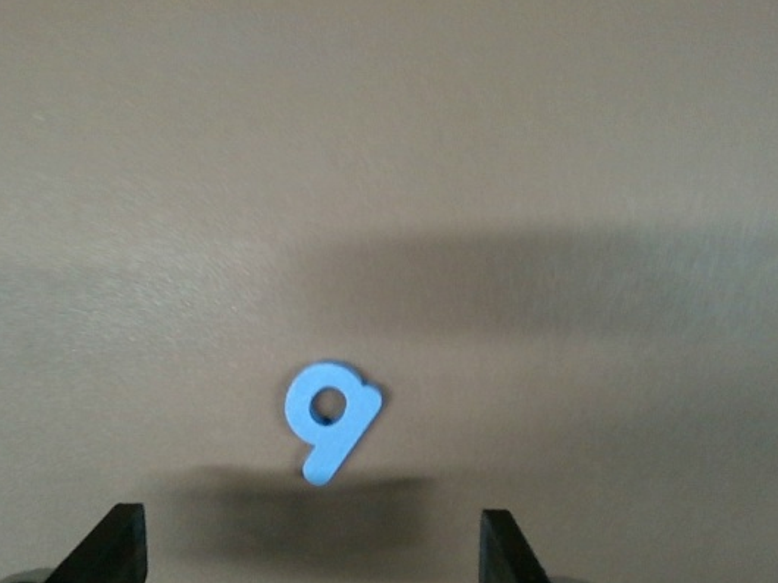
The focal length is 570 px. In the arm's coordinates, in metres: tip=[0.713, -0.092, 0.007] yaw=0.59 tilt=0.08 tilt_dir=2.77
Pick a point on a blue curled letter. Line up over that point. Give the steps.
Blue curled letter: pixel (333, 438)
Spot straight below the gripper: (317, 521)
Gap right in the image: about 0.006 m
Gap up in the image: about 0.027 m
Image right, in the arm's axes = (cos(yaw), sin(yaw)) = (cos(0.59), sin(0.59)) = (0.831, 0.556)
Image up, in the arm's axes = (-sin(yaw), cos(yaw)) = (-0.556, 0.831)
Move = gap right * image right + gap up * image up = 0.006 * (0.831, 0.556) + 0.027 * (-0.556, 0.831) = (-0.010, 0.026) m
Target = tip + move = (0.713, -0.092) + (-0.010, 0.026) = (0.703, -0.066) m
Distance to move = sqrt((-0.010)^2 + 0.026^2) = 0.028 m
Lined up before the move (within 0.02 m)? 0.028 >= 0.02, so no
